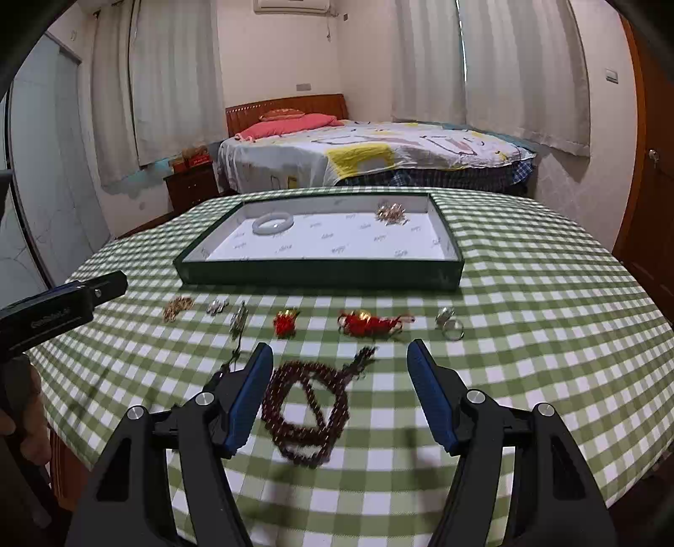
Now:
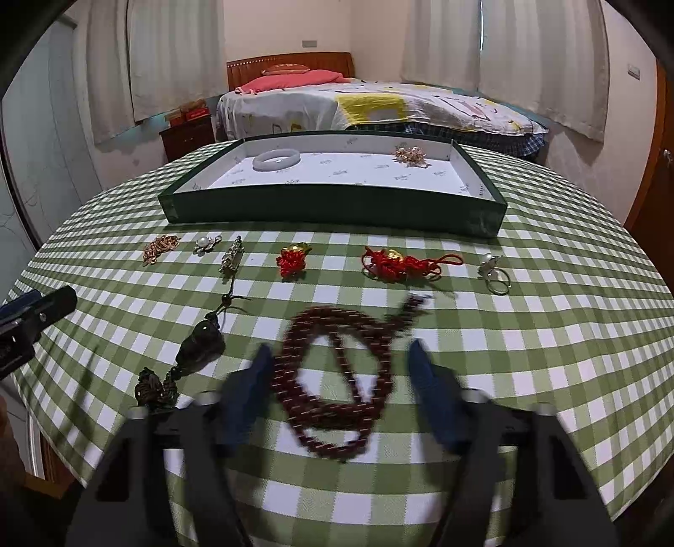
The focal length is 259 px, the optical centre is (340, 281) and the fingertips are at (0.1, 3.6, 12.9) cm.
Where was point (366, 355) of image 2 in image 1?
[328, 394]
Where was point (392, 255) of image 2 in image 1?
[362, 315]
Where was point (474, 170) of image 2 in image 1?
[443, 225]
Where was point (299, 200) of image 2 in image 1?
[291, 271]
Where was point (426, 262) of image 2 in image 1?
[388, 320]
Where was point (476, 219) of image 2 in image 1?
[437, 277]
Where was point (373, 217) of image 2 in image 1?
[350, 282]
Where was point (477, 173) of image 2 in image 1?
[445, 228]
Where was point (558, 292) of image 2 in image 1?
[514, 331]
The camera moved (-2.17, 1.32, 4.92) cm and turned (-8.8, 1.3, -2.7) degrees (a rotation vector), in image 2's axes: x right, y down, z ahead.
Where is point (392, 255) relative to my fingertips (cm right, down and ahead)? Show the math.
Match in image 1: (362, 315)
Lens distortion: small
Without the rotation = (362, 315) rotated by (8.8, -1.3, 2.7) degrees = (355, 276)
Shift in x = 355 - 392 = -37 px
Pixels from centre = 355 - 340 = 15 px
Depth = (focal length * move right - pixels from centre * move ahead) / shift = (259 * (-2.17) - 15 * 4.92) / (-37) = (-562.03 - 73.8) / (-37) = -635.83 / (-37) = 17.2 cm
Right of the camera = (x - centre x) * depth / focal length = (392 - 340) * 17.2 / 259 = 3.5 cm
Down from the camera = (y - centre y) * depth / focal length = (255 - 281) * 17.2 / 259 = -1.7 cm
Offset = (right, down, depth) - fingertips = (3.5, -1.7, 17.2) - (0.1, 3.6, 12.9) = (3.4, -5.3, 4.3) cm
Between the fingers? no
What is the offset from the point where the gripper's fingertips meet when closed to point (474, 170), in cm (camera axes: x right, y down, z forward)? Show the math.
Match in image 1: (443, 225)
Lens distortion: too large to triangulate
Depth by eye: about 23.8 cm
Right of the camera: about 14.6 cm
Down from the camera: about -12.2 cm
Offset = (right, down, depth) - fingertips = (14.6, -12.2, 23.8) - (0.1, 3.6, 12.9) = (14.5, -15.8, 10.9) cm
Between the fingers? no
